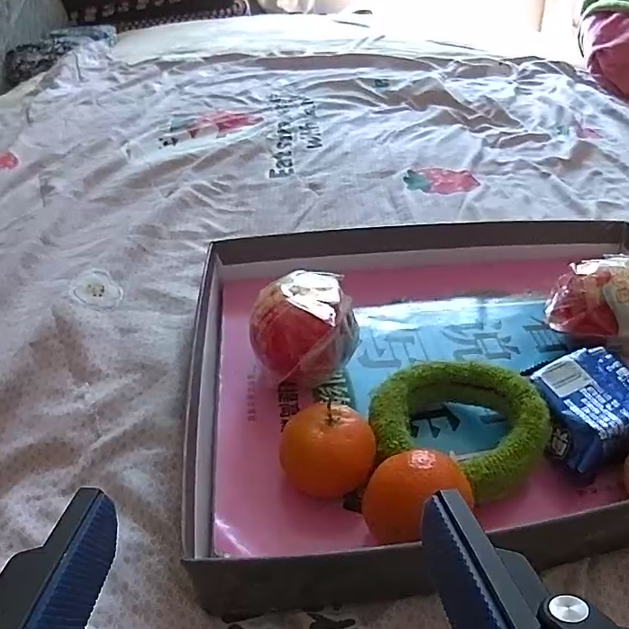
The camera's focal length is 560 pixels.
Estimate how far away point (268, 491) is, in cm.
22.4
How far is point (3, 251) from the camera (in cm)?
39.0
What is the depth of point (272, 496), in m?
0.222
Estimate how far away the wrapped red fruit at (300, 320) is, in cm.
26.0
